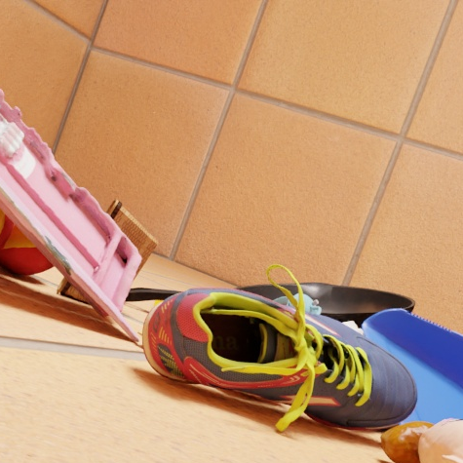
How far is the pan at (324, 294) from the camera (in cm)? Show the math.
Edges: (127, 296), (413, 309)
Physical size parallel to the image plane ~ 34.6 cm
Size in the image = sqrt((413 - 127)**2 + (309 - 296)**2) = 286 px
Focal length ~ 890 px
Depth = focal length * physical size / size in the image = 890 * 34.6 / 286 = 107.7 cm
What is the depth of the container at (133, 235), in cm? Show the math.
Edges: (121, 201), (61, 295)
Physical size parallel to the image plane ~ 11.8 cm
Size in the image = sqrt((121 - 61)**2 + (295 - 201)**2) = 112 px
Depth = focal length * physical size / size in the image = 890 * 11.8 / 112 = 93.8 cm
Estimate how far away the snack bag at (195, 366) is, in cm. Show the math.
Edges: (142, 331), (270, 386)
Physical size parallel to the image plane ~ 11.9 cm
Size in the image = sqrt((270 - 142)**2 + (386 - 331)**2) = 139 px
Depth = focal length * physical size / size in the image = 890 * 11.9 / 139 = 76.2 cm
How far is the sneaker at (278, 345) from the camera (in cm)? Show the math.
Edges: (165, 298), (409, 415)
Physical size parallel to the image plane ~ 20.1 cm
Size in the image = sqrt((409 - 165)**2 + (415 - 298)**2) = 271 px
Depth = focal length * physical size / size in the image = 890 * 20.1 / 271 = 66.0 cm
